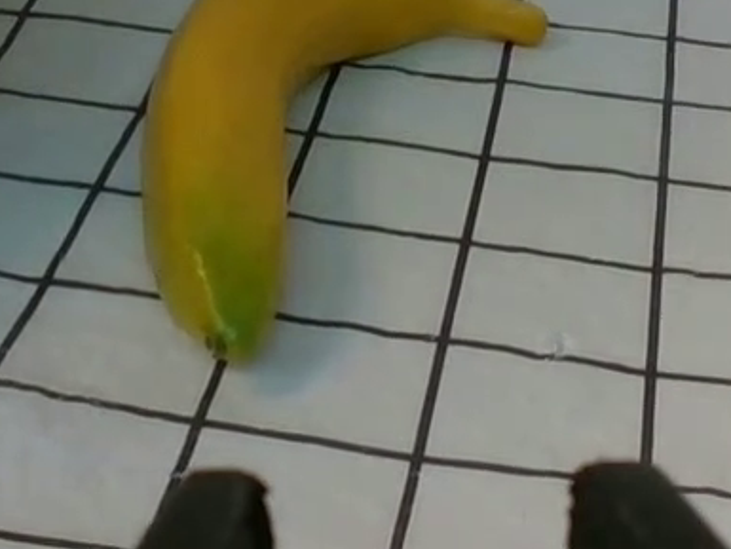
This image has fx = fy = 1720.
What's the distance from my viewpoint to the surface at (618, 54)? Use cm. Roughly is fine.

Estimated at 51cm.

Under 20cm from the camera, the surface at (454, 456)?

No.

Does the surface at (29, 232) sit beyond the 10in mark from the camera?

Yes.

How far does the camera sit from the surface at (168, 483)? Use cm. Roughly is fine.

It's 36cm away.

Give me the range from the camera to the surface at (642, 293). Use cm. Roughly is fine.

The surface at (642, 293) sits about 41cm away.

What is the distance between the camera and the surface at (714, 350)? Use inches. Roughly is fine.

16in.

